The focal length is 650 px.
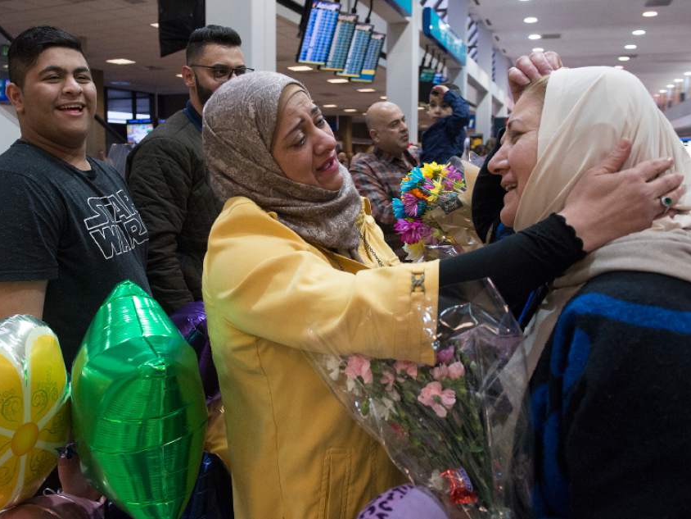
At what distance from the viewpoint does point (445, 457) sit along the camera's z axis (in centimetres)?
108

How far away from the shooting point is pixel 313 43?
23.6 ft

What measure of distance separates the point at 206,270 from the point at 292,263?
0.24 metres

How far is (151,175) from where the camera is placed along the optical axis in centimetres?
261

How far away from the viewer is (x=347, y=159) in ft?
36.1

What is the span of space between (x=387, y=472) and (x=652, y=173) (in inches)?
30.0

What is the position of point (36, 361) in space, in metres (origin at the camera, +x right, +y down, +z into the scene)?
(-0.54, 0.18, 1.15)

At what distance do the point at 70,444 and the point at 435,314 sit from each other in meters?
0.76

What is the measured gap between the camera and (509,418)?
3.35ft

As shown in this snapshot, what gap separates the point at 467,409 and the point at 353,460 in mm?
335

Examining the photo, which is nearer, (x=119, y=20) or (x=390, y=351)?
(x=390, y=351)

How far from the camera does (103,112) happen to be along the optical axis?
16.7 meters

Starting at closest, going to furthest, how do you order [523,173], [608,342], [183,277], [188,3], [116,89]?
[608,342] → [523,173] → [183,277] → [188,3] → [116,89]

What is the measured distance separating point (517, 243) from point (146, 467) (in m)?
0.74

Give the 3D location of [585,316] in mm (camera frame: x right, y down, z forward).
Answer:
(377, 89, 1019)

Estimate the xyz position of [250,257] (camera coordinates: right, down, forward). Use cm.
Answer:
(-18, 0, 121)

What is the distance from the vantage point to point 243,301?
1.20 m

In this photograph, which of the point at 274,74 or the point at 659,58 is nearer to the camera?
the point at 274,74

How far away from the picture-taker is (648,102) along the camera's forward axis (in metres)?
1.15

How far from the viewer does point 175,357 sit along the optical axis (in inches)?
45.5

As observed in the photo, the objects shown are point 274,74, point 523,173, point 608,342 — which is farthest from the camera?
point 274,74

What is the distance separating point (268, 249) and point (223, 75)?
2031 mm

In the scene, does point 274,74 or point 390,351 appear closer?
point 390,351
